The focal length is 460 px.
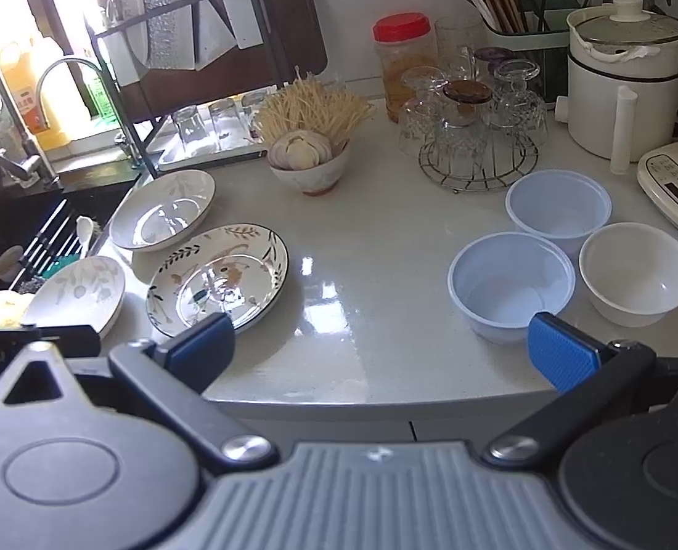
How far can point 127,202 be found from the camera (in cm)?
68.0

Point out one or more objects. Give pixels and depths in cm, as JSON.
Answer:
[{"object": "white ceramic bowl", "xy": [637, 273], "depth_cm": 39.5}]

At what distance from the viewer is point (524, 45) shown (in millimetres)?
567

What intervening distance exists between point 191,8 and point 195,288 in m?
0.400

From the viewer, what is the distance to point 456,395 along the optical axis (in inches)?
14.97

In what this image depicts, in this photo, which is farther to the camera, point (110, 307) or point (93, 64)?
point (93, 64)

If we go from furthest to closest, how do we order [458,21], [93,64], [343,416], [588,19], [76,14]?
[76,14], [93,64], [458,21], [588,19], [343,416]

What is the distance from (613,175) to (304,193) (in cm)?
43.0

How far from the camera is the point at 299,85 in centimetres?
60.3

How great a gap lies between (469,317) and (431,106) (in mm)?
287

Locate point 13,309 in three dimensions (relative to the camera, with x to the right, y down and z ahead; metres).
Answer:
(-0.517, 0.075, 0.592)

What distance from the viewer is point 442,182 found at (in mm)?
582

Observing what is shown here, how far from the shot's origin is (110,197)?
84.8 centimetres

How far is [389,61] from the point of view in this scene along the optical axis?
2.143 ft

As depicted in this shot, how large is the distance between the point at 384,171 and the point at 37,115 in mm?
864

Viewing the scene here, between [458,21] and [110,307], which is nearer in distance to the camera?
[110,307]

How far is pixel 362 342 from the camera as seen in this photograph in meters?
0.444

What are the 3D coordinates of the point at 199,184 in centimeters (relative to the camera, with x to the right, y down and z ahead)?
(-22.0, -13.6, 68.1)
